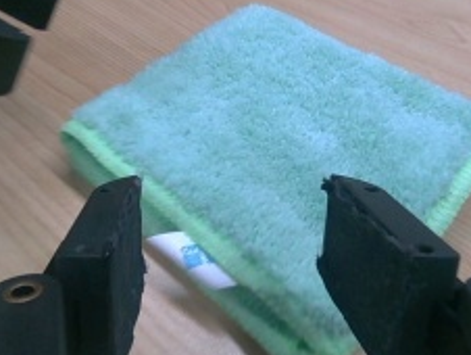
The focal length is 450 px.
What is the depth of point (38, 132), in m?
0.205
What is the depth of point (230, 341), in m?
0.138
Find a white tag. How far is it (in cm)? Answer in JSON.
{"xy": [171, 243], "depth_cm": 13.8}
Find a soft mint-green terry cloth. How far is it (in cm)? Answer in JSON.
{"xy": [267, 109], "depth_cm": 17.4}
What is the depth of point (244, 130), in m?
0.166
